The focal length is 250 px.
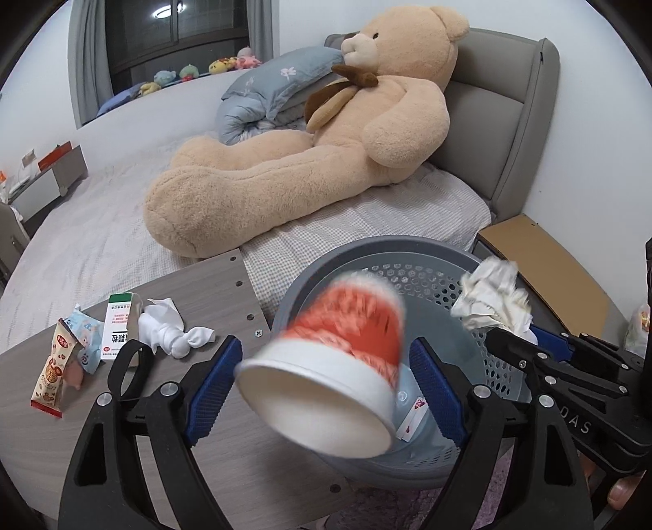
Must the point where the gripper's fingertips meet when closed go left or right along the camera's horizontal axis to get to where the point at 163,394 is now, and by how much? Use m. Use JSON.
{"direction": "left", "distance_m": 0.056}

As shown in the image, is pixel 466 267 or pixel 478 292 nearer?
pixel 478 292

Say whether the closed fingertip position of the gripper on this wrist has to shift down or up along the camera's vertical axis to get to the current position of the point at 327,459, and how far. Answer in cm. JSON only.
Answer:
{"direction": "down", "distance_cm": 9.2}

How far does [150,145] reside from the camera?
1.171m

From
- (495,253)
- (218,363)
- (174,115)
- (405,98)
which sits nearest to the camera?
(218,363)

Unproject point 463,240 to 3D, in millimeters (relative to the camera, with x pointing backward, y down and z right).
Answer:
(-594, -87, 366)

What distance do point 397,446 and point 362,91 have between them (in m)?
0.867

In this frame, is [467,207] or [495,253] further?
[467,207]

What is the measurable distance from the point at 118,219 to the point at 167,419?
33.27 inches

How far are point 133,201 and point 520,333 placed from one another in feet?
3.376

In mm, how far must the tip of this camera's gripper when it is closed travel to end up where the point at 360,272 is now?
180

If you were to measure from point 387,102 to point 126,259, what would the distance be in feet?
2.524

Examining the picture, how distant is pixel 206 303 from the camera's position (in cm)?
25.5

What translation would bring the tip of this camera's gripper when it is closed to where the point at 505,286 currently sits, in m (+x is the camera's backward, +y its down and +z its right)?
(-0.024, -0.024, 0.136)

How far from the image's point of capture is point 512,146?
1.752 ft

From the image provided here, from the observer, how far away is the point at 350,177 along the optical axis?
1.737ft

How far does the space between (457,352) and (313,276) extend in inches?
9.25

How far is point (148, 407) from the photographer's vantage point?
0.188ft

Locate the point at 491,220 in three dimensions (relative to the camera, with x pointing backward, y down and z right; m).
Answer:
(-0.698, -0.178, 0.555)

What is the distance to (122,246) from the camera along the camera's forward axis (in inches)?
19.27

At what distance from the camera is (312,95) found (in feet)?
2.020

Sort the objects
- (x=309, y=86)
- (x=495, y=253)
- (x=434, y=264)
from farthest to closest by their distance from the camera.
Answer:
(x=309, y=86)
(x=495, y=253)
(x=434, y=264)

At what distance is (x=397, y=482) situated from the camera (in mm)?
117

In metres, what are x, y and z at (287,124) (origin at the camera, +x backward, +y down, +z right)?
(-0.962, -0.662, -0.174)

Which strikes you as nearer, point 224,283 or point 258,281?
point 224,283

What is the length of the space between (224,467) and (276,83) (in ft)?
3.591

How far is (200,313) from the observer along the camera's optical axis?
0.804 feet
